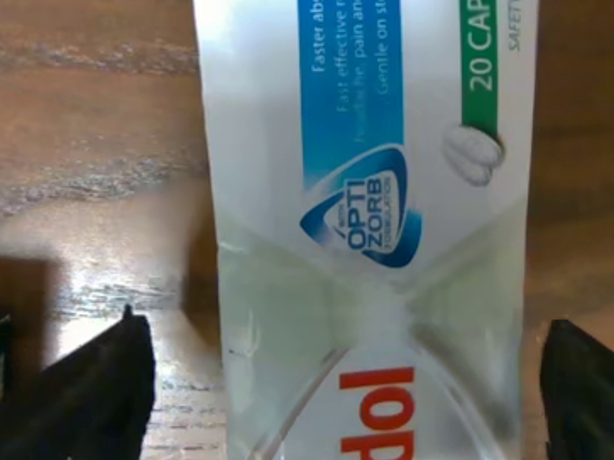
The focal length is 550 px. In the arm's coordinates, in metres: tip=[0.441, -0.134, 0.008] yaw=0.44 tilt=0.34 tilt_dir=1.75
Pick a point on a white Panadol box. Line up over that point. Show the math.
White Panadol box: at (364, 14)
Spot straight below the gripper: (345, 363)
Offset right in the picture ≈ 0.000 m
Offset up in the picture ≈ 0.056 m
Picture right, in the arm's axes = (cos(yaw), sin(yaw)) = (cos(0.44), sin(0.44)) = (0.905, 0.426)
Picture up, in the arm's axes = (-sin(yaw), cos(yaw)) = (-0.426, 0.905)
Move = offset right × picture right + offset up × picture up = 0.000 × (0.905, 0.426) + 0.056 × (-0.426, 0.905) = (-0.024, 0.051) m
New position = tip + move = (0.441, -0.134) + (-0.024, 0.051) = (0.417, -0.083) m
Length of the move = √((-0.024)² + 0.051²) = 0.056 m
Lined up already (within 0.02 m)? 0.056 ≥ 0.02, so no
